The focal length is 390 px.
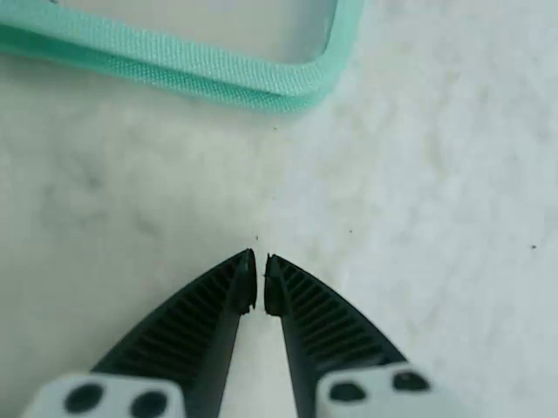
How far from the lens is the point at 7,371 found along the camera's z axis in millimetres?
142

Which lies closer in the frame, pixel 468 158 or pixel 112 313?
pixel 112 313

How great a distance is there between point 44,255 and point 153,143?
59 millimetres

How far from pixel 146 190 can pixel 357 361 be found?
11.0cm

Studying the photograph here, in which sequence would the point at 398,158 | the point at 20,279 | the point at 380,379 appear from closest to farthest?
the point at 380,379
the point at 20,279
the point at 398,158

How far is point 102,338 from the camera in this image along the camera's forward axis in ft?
0.491

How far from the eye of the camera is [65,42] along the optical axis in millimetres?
153

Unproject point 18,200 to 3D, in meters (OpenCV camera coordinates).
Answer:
(-0.102, -0.003, 0.149)

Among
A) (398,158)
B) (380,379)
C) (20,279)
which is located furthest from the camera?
(398,158)

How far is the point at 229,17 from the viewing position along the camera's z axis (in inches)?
6.82

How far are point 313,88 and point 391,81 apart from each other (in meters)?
0.047

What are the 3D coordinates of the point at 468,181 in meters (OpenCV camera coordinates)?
(0.089, -0.014, 0.194)

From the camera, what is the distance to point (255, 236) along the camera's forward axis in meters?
0.168

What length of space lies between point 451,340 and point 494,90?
0.420 feet

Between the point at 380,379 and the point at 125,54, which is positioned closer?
the point at 380,379

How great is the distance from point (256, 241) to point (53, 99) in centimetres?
9.8

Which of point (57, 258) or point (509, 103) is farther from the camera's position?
point (509, 103)

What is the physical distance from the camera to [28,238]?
148 millimetres

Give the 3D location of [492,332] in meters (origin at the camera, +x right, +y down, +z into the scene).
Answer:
(0.098, 0.059, 0.188)

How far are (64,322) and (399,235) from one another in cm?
14.3

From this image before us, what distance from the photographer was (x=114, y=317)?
15.1cm

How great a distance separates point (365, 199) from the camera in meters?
0.181

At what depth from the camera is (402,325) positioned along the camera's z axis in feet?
0.588
